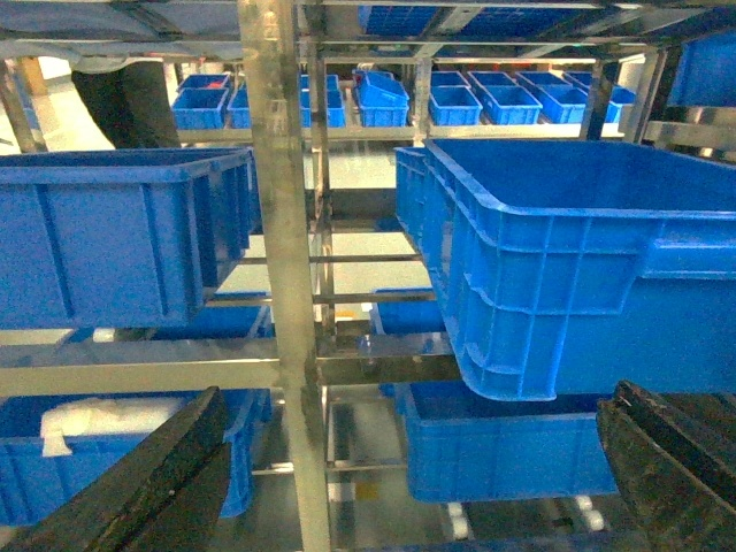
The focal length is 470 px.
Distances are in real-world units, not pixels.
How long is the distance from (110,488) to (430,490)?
30.65 inches

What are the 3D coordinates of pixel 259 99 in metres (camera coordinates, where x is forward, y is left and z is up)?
(0.357, 0.092, 0.146)

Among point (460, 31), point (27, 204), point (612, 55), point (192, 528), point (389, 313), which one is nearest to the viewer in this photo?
point (192, 528)

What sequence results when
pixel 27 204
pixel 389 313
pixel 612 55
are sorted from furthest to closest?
pixel 389 313 → pixel 612 55 → pixel 27 204

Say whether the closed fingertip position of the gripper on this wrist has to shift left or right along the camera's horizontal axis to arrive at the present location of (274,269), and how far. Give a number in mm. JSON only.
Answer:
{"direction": "left", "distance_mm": 102}

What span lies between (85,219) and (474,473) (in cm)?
66.2

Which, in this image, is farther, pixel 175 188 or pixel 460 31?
pixel 460 31

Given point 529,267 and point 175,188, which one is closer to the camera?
point 529,267

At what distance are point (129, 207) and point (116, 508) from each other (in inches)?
18.26

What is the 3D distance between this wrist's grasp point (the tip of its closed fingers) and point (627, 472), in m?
0.044

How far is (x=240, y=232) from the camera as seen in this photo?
2.526ft

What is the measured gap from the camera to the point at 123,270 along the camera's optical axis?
48.6 cm

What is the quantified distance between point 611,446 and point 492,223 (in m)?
0.250

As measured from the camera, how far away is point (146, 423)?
0.724m

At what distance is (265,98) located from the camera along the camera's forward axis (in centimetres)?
35.7

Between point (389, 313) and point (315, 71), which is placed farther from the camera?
point (389, 313)

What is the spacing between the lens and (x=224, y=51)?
892mm

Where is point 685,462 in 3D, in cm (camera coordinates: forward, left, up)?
(7.7, -5.1, -2.9)

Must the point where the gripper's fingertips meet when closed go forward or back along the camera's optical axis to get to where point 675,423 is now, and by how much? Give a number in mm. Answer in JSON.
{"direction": "back", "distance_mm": 20}

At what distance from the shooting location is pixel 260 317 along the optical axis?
1.114 metres

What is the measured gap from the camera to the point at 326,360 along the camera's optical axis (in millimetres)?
470

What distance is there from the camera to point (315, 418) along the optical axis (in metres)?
0.510

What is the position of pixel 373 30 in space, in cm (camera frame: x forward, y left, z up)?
(80.7, 1.1, 45.1)

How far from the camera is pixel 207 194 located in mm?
555

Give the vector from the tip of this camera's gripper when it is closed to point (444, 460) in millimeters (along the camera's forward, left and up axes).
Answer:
(651, -97, -257)

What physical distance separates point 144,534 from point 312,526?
612mm

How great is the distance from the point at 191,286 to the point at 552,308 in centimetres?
38.1
